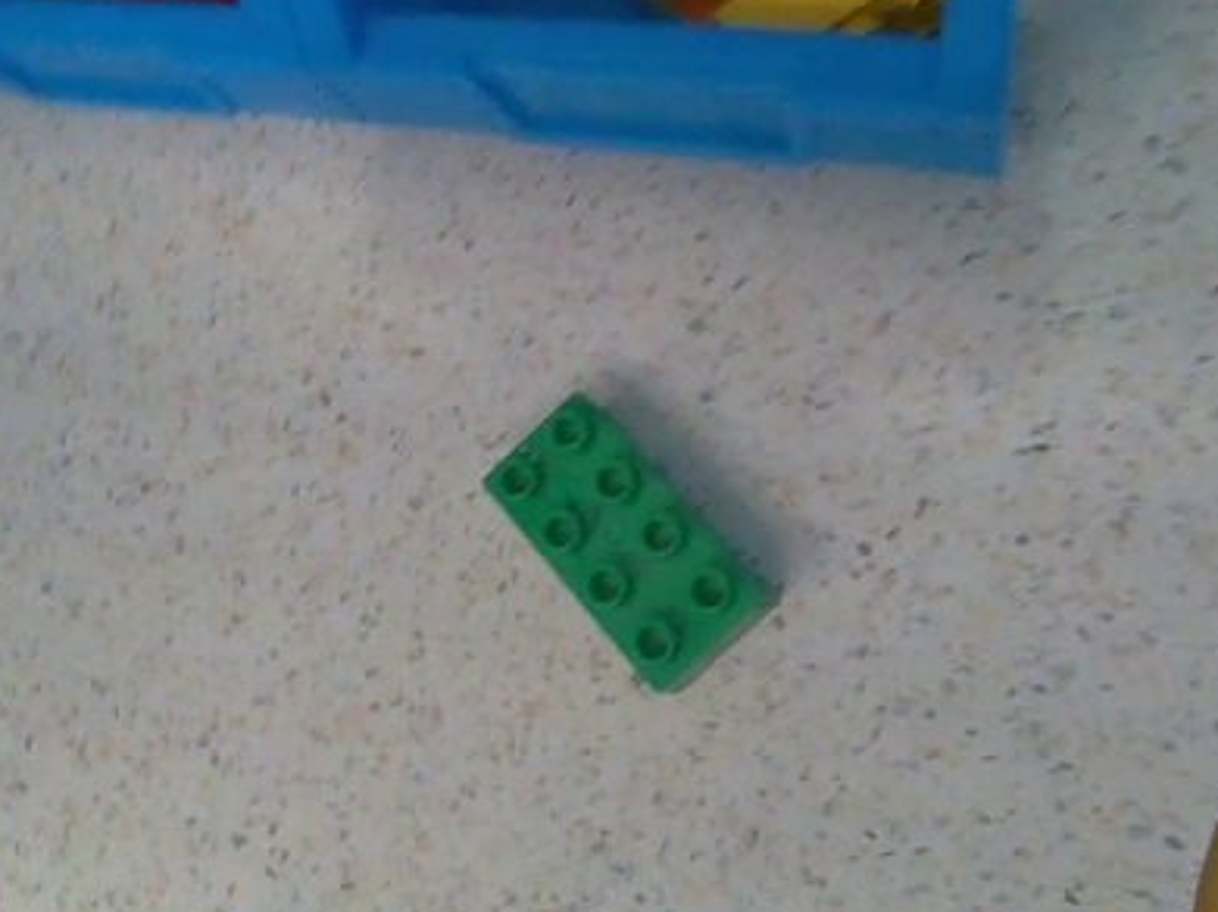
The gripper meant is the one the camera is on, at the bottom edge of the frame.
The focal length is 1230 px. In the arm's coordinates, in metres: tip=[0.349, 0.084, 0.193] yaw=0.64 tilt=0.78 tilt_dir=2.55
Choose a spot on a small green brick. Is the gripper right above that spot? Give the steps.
Small green brick: at (660, 579)
Where the gripper would land: (847, 792)
Offset right in the picture ≈ -0.035 m
Offset up in the picture ≈ 0.045 m
Picture right, in the arm's axes = (cos(yaw), sin(yaw)) = (cos(0.64), sin(0.64)) = (0.802, 0.597)
Picture up, in the arm's axes = (-sin(yaw), cos(yaw)) = (-0.597, 0.802)
Move = offset right × picture right + offset up × picture up = -0.035 × (0.802, 0.597) + 0.045 × (-0.597, 0.802) = (-0.055, 0.015) m
Goal = tip + move = (0.349, 0.084) + (-0.055, 0.015) = (0.294, 0.099) m
Length of the move = √((-0.055)² + 0.015²) = 0.057 m
Lined up (within 0.02 m)? 0.057 ≥ 0.02, so no
